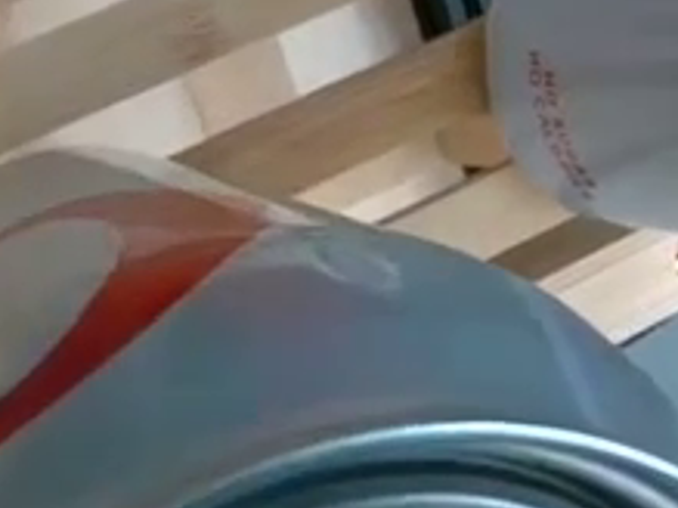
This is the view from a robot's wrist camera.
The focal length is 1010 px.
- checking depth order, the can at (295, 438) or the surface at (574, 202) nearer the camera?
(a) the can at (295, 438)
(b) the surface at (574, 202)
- a
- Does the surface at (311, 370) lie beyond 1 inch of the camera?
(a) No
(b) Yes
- b
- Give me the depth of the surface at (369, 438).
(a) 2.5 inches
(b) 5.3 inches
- a
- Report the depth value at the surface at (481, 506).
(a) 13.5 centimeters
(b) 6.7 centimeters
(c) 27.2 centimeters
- b
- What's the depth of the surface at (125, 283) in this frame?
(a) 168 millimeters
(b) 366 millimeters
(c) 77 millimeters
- c
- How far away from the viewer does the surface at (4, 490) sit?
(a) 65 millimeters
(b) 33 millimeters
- a
